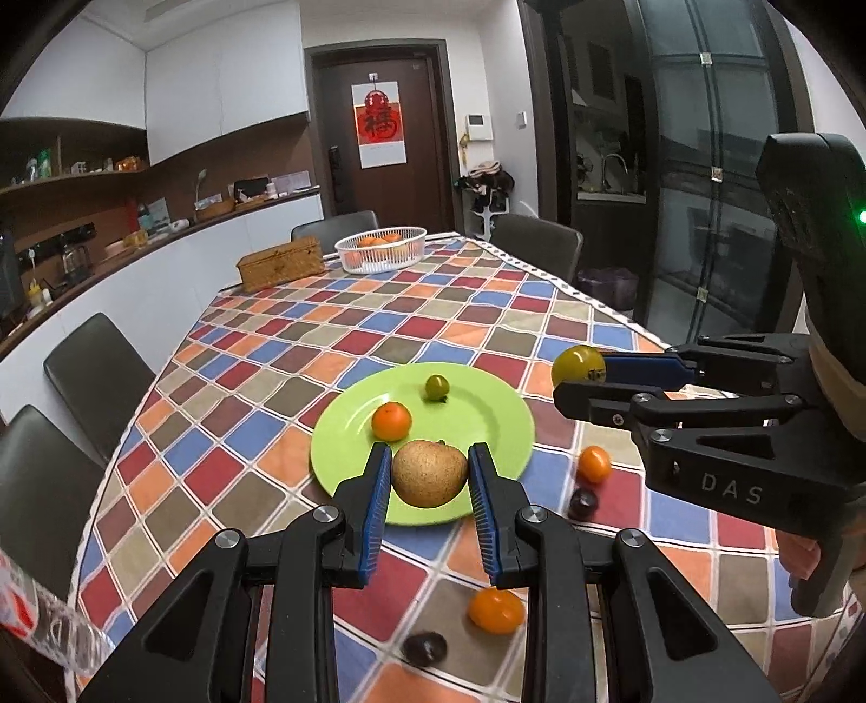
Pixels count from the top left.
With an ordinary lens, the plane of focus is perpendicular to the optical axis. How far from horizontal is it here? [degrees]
59 degrees
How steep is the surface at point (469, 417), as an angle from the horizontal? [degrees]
3 degrees
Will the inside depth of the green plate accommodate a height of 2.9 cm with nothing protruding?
No
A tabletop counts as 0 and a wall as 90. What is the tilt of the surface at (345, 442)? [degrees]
20 degrees
